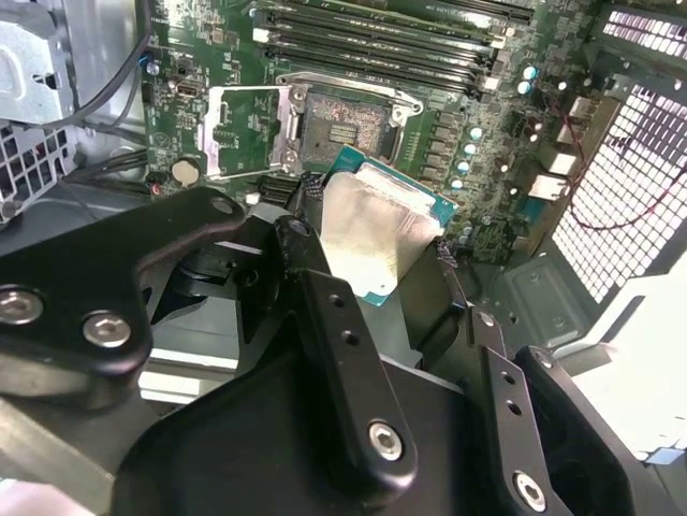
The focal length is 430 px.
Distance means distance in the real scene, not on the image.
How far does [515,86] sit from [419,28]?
0.078 metres

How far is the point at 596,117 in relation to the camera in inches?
10.95

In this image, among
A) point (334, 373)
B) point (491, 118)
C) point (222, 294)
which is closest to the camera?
point (334, 373)

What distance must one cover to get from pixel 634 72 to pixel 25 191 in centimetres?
39.4

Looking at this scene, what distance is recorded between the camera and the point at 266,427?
0.063m

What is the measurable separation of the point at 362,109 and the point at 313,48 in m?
0.050

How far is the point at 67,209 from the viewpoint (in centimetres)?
33.1

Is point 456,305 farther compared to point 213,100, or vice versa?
point 213,100

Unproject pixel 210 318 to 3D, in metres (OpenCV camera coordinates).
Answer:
(-0.080, 0.039, 0.263)

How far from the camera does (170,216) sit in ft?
0.296

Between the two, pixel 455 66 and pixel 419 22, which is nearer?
pixel 419 22

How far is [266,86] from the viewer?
291 mm

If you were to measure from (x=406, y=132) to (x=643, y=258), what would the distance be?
167 millimetres

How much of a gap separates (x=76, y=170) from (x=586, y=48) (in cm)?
37.9

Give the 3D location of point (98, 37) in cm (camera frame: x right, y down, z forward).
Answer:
(-16.6, -14.9, 28.7)

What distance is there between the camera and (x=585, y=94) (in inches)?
11.09

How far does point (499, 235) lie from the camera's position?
14.03 inches

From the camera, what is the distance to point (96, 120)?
0.321 m

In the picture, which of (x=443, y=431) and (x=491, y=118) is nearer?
(x=443, y=431)

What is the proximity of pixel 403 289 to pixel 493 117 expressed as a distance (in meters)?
0.200

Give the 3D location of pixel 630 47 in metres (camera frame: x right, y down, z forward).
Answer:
(0.158, -0.114, 0.230)

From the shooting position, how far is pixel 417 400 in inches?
3.22

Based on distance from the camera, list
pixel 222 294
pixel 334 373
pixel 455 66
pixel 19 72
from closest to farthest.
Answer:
pixel 334 373
pixel 222 294
pixel 19 72
pixel 455 66
